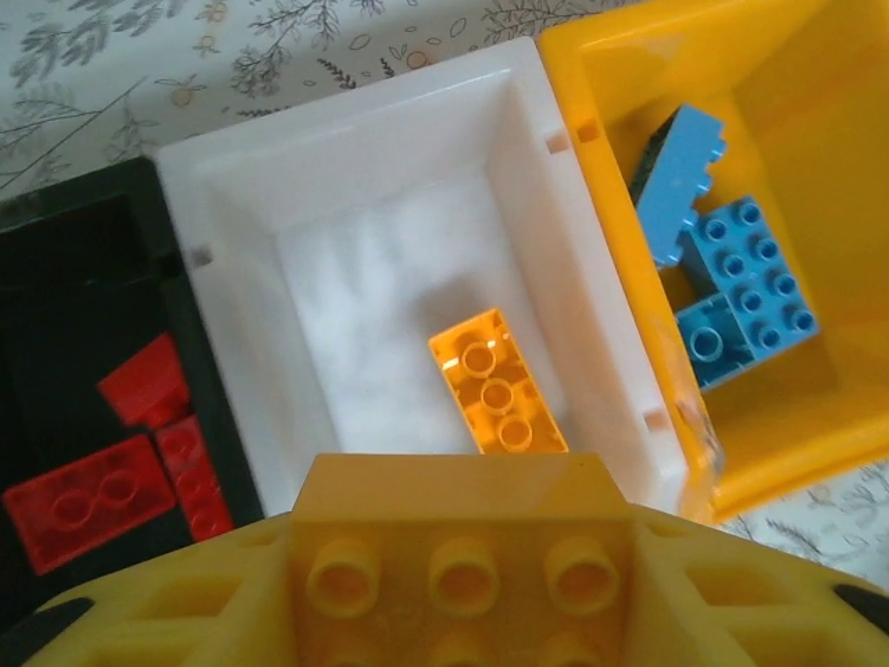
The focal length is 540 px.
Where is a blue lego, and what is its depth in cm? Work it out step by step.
Location: (671, 179)
Edges: (637, 170), (699, 197)
Span in the image = √((699 − 637)² + (197 − 170)²) = 68 px
Actual span ≈ 2.7 cm
Distance = focal length × actual span ÷ span in the image = 540 × 2.7 ÷ 68 = 21.4 cm
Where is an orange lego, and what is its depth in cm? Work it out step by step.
Location: (502, 403)
Edges: (462, 412), (532, 377)
Span in the image = √((532 − 462)² + (412 − 377)²) = 78 px
Actual span ≈ 3.1 cm
Distance = focal length × actual span ÷ span in the image = 540 × 3.1 ÷ 78 = 21.5 cm
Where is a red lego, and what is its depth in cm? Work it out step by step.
Location: (88, 500)
Edges: (72, 463), (108, 540)
Span in the image = √((108 − 72)² + (540 − 463)²) = 85 px
Actual span ≈ 3.3 cm
Distance = focal length × actual span ÷ span in the image = 540 × 3.3 ÷ 85 = 21.0 cm
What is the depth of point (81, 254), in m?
0.188
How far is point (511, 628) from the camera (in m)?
0.076
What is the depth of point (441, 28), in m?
0.246
